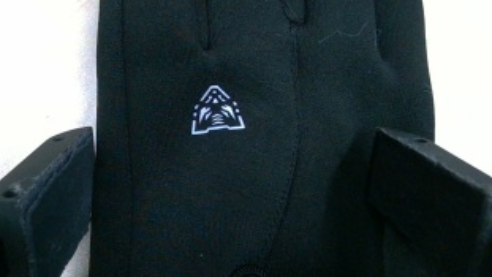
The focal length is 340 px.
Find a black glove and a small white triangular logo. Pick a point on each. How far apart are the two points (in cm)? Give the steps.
Black glove: pixel (261, 46), depth ≈ 10.0 cm
Small white triangular logo: pixel (217, 116), depth ≈ 9.5 cm
Offset across the image ≈ 2.4 cm
Depth offset = 10.0 − 9.5 = 0.5 cm
Distance = √(offset across the image² + depth offset²) = √(2.4² + 0.5²) = 2.5 cm
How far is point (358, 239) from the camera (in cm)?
9.4
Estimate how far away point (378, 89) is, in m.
0.102
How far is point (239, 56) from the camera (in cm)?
9.9
